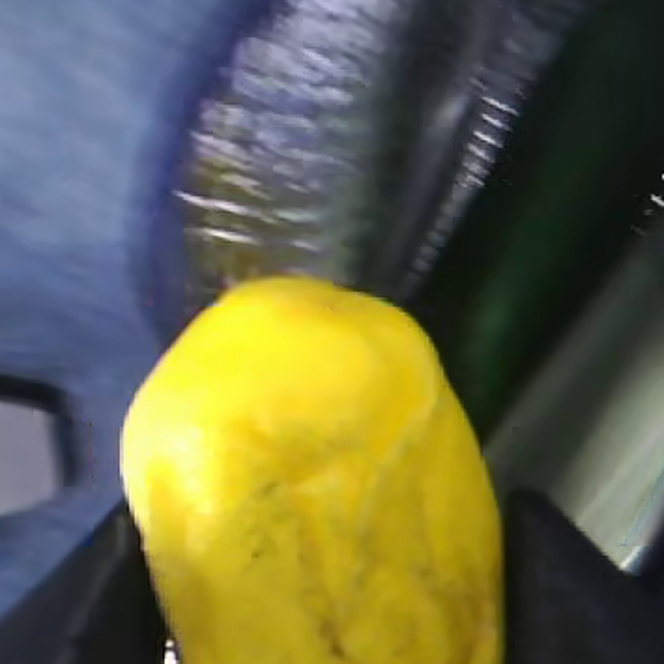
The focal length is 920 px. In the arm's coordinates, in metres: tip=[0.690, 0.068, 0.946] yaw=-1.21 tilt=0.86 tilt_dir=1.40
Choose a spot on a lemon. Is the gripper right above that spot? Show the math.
Lemon: pixel (318, 547)
Going straight down, the gripper lands at: (327, 555)
Offset right in the image: about 0.014 m
Offset up in the image: about 0.006 m
Image right, in the arm's axes = (cos(yaw), sin(yaw)) = (cos(-1.21), sin(-1.21)) = (0.353, -0.936)
Image up, in the arm's axes = (-sin(yaw), cos(yaw)) = (0.936, 0.353)
Move = offset right * image right + offset up * image up = 0.014 * (0.353, -0.936) + 0.006 * (0.936, 0.353) = (0.011, -0.011) m
New position = tip + move = (0.690, 0.068) + (0.011, -0.011) = (0.701, 0.057) m
Distance to move = sqrt(0.011^2 + (-0.011)^2) = 0.016 m
Lined up (within 0.02 m)? 0.016 < 0.02, so yes
